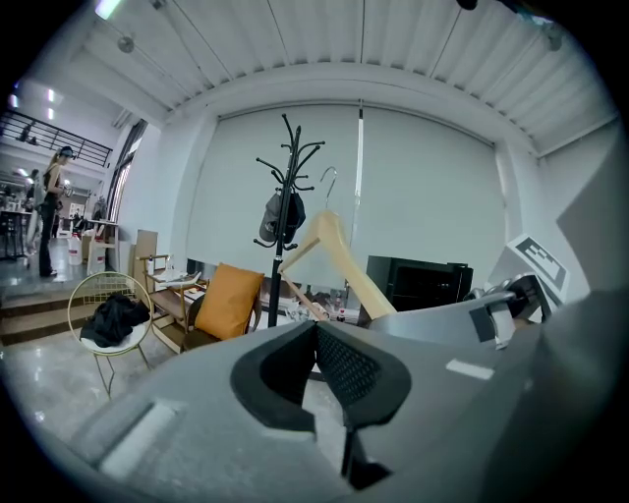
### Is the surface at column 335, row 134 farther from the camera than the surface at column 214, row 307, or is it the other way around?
surface at column 335, row 134

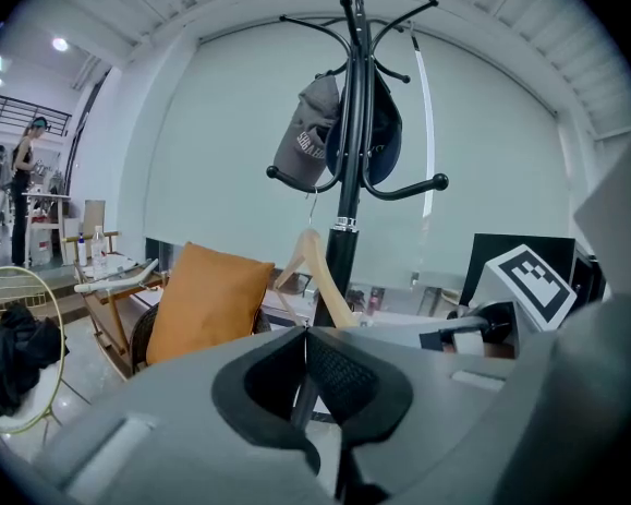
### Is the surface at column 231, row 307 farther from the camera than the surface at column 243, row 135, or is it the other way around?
surface at column 243, row 135

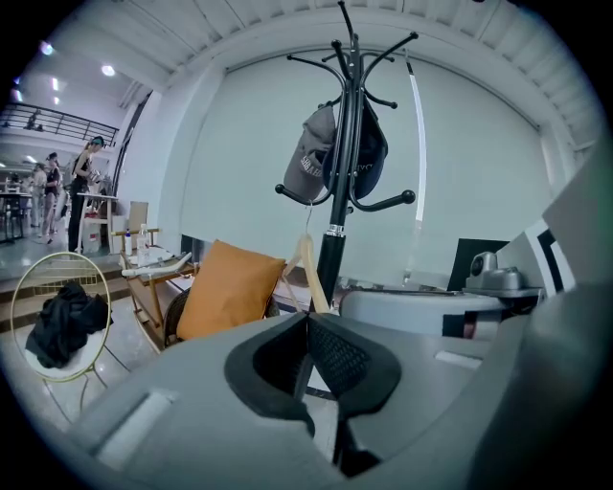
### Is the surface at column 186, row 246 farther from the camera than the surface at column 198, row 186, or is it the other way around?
surface at column 186, row 246

